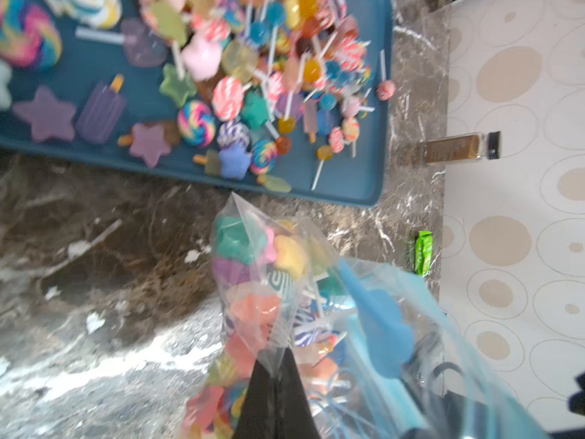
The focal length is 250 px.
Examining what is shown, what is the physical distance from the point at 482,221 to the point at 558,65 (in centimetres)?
30.8

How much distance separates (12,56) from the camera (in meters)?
0.097

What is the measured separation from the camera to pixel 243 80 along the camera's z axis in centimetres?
16.7

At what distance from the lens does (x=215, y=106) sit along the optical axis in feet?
0.532

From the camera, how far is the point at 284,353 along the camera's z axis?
0.089 m

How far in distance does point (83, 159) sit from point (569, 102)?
2.534ft

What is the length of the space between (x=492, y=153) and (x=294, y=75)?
40.2 centimetres

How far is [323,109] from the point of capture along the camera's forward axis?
24.5 cm

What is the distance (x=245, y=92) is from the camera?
0.178 metres

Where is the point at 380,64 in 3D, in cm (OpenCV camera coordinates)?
(11.4, -19.1, 34.3)

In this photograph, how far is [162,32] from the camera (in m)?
0.127

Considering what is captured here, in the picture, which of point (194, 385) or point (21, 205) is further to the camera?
point (194, 385)

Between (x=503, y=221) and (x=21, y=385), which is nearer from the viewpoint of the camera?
(x=21, y=385)

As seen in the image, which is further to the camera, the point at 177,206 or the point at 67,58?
the point at 177,206

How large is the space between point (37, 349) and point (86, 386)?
1.28 inches

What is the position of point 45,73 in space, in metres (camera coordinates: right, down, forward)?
(-0.115, -0.063, 0.107)

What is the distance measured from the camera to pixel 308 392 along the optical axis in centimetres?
9.7

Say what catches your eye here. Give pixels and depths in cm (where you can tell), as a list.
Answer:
- clear zip bag (266,227)
- blue tray (90,79): 12.0 cm
- tabletop (71,267): 12.1 cm
